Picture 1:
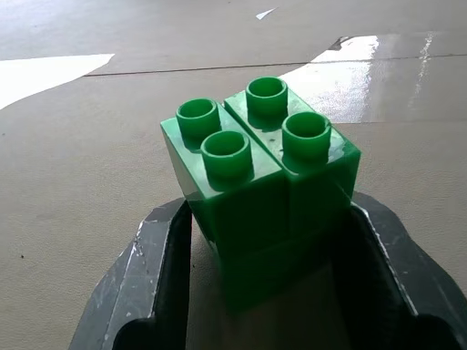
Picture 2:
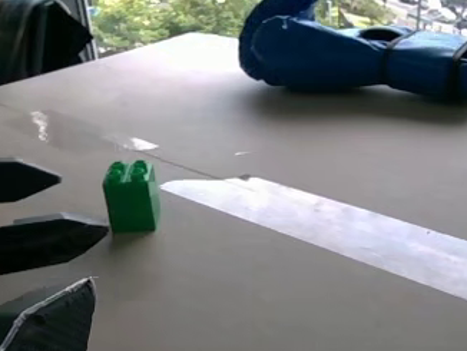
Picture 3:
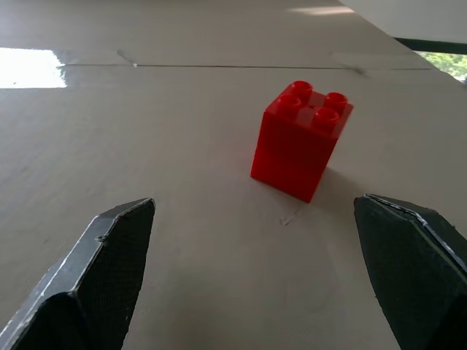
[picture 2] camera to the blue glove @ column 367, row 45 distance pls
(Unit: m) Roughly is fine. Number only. 0.60
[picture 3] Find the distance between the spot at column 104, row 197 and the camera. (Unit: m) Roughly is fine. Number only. 0.13
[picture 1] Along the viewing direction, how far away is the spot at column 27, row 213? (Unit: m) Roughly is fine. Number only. 0.13
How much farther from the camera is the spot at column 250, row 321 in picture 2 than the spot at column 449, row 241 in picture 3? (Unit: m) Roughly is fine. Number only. 0.23
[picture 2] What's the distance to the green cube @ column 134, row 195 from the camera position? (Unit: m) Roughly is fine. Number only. 0.38
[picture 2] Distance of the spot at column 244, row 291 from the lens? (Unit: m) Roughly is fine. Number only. 0.32
